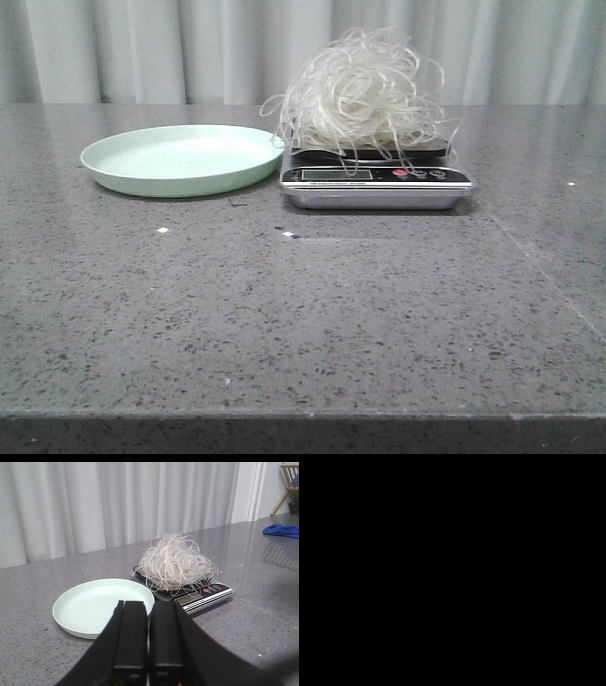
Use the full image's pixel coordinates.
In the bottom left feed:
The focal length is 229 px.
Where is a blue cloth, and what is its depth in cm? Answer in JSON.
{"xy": [283, 530], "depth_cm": 93.8}
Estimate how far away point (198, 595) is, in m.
0.44
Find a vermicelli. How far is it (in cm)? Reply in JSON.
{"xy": [175, 565], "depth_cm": 43.5}
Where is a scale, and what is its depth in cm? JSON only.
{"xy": [208, 595], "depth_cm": 44.7}
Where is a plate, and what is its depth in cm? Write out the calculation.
Pixel: (89, 604)
Edges: (59, 624), (144, 585)
Size in the image = √((144 - 59)² + (624 - 585)²) = 94 px
True size ≈ 17.9 cm
Distance = focal length × true size / size in the image = 229 × 17.9 / 94 = 43.6 cm
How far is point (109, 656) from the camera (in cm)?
7.3
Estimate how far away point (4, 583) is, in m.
0.55
